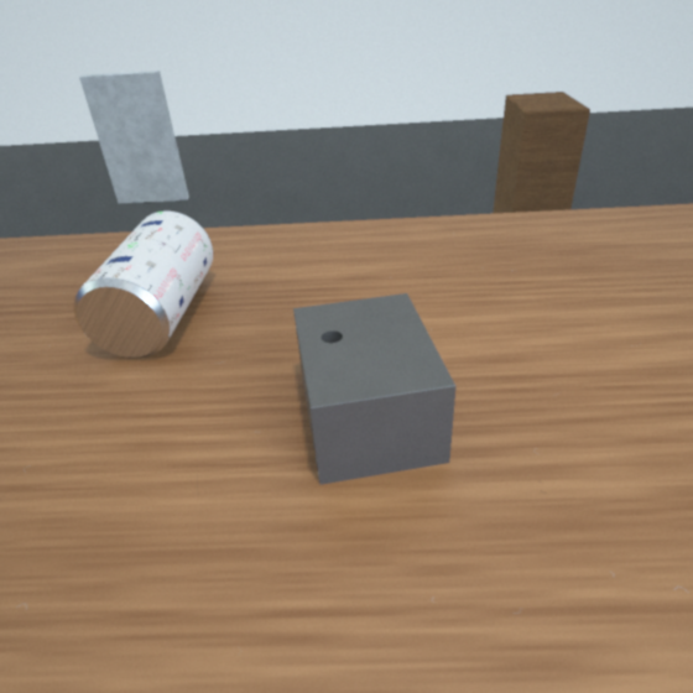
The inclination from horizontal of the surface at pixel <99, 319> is 90°.
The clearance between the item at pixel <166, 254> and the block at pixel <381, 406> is 9.5 centimetres.
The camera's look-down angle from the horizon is 36°.
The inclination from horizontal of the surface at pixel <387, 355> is 0°.
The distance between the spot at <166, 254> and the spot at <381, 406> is 22.2 centimetres.
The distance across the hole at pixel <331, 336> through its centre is 1.2 centimetres.
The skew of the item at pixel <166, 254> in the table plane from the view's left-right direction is 86°.
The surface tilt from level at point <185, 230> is 41°.
